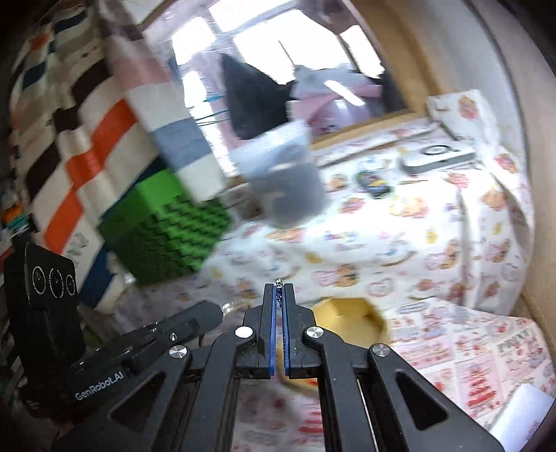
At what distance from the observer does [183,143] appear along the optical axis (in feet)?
0.792

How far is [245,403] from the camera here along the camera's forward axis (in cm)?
20.3

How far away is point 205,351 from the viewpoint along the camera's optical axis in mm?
70

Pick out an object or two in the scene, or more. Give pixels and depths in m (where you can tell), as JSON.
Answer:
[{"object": "patterned tablecloth", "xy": [399, 243], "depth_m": 0.191}, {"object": "thin silver chain", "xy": [279, 281]}, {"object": "green checkered box", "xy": [167, 233], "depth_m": 0.233}, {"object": "clear tub", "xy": [285, 180]}, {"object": "flat white case", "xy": [437, 159], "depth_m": 0.179}]

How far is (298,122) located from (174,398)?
232 millimetres

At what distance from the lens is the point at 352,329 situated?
0.239m

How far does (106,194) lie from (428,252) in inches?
21.86

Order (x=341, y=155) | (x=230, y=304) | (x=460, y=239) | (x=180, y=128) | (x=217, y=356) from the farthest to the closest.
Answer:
(x=230, y=304), (x=341, y=155), (x=180, y=128), (x=460, y=239), (x=217, y=356)

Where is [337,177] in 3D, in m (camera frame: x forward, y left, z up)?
(0.283, -0.084, 0.080)

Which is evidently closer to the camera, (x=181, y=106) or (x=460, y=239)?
(x=460, y=239)

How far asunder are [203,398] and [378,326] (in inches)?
9.36

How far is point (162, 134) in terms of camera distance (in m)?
0.219

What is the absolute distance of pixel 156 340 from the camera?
96mm

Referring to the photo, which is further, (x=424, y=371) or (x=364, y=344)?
(x=364, y=344)

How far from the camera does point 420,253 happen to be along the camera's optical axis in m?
0.191

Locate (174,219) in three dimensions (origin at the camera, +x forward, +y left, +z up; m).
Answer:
(0.244, 0.129, 0.018)

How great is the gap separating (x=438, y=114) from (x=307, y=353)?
330 mm

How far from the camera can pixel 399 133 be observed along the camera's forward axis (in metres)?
0.241
